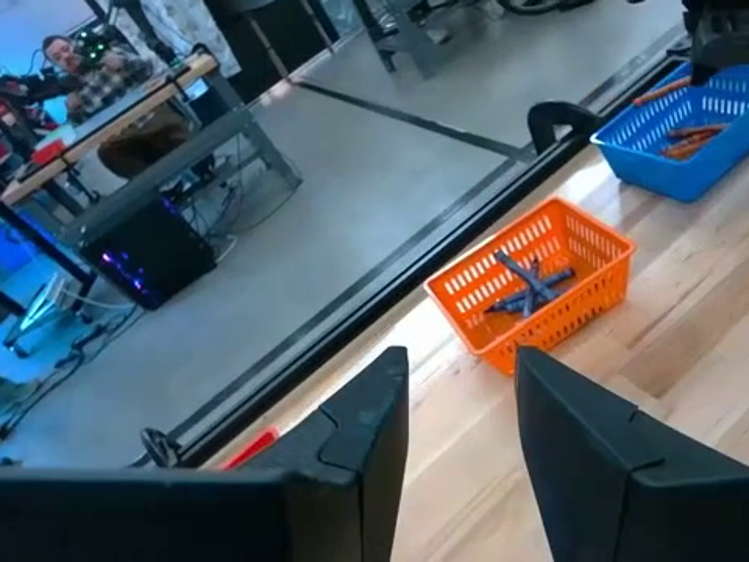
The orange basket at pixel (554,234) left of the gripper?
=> no
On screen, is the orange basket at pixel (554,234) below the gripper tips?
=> no
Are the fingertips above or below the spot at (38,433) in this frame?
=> above
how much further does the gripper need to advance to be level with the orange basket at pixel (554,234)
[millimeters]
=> 378 mm
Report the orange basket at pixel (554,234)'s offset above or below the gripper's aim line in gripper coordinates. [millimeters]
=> down 65 mm
